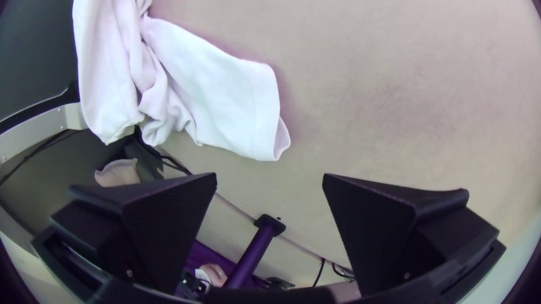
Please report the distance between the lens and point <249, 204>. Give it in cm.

30.2 centimetres.

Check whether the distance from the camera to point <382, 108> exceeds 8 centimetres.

Yep.

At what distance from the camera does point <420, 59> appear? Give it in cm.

12.0 centimetres.

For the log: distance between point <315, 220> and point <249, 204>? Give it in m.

0.110 metres.

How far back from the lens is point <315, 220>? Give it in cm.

25.7 centimetres.

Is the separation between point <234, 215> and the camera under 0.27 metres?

Nope.

